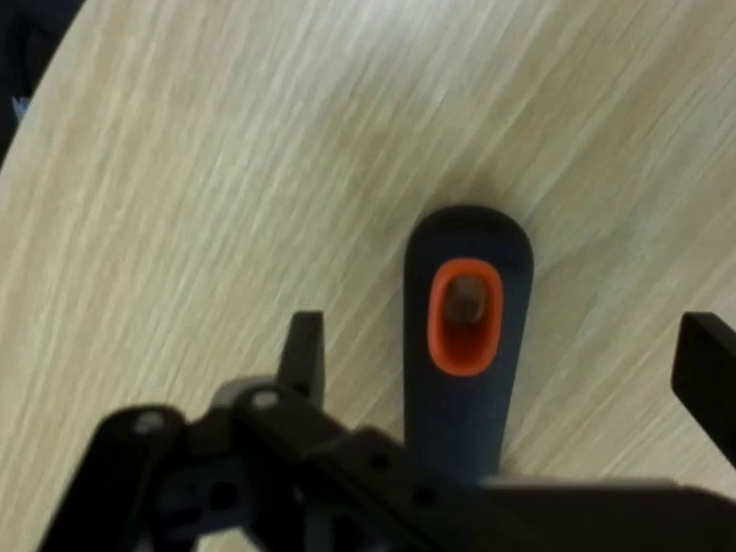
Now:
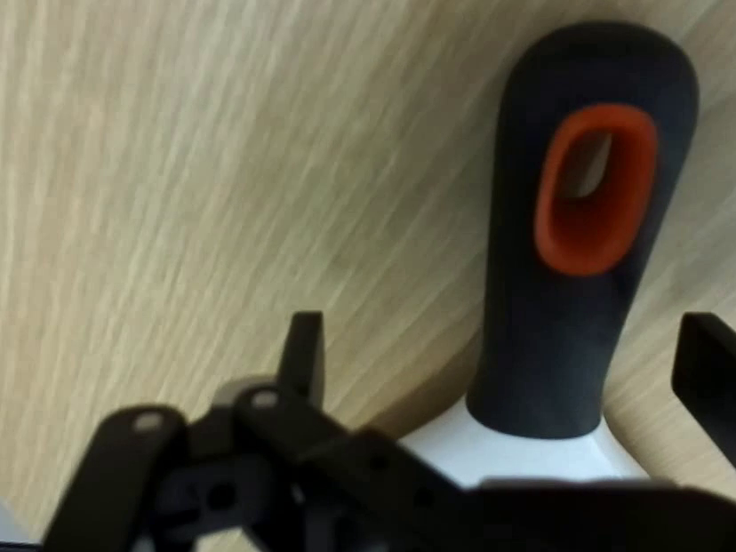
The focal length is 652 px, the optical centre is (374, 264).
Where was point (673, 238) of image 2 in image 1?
[547, 358]
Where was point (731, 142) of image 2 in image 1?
[574, 288]
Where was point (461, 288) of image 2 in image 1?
[395, 394]
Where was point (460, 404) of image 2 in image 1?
hidden
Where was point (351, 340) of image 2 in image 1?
hidden
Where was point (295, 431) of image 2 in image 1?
on the gripper
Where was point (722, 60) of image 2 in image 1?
[556, 232]
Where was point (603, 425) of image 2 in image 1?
hidden
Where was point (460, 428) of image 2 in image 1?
hidden
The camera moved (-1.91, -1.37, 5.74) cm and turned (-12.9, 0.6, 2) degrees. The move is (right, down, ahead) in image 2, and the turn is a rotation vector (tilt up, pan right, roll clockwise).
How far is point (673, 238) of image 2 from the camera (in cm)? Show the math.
Same point in image 1: (547, 358)
Lens distortion: small
Corrected for the turn = (547, 358) rotated by (12.9, -0.6, -2) degrees = (539, 204)
Disparity in x = 539 − 673 = -134 px
Pixels from centre = 539 − 374 = 165 px
Depth = (focal length × move right − pixels from centre × move ahead) / disparity = (652 × (-1.91) − 165 × 5.74) / (-134) = (-1245.32 − 947.1) / (-134) = -2192.42 / (-134) = 16.4 cm
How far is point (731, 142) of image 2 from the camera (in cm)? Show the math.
Same point in image 1: (574, 288)
Lens distortion: small
Corrected for the turn = (574, 288) rotated by (12.9, -0.6, -2) degrees = (568, 133)
Disparity in x = 568 − 731 = -163 px
Pixels from centre = 568 − 374 = 194 px
Depth = (focal length × move right − pixels from centre × move ahead) / disparity = (652 × (-1.91) − 194 × 5.74) / (-163) = (-1245.32 − 1113.56) / (-163) = -2358.88 / (-163) = 14.5 cm
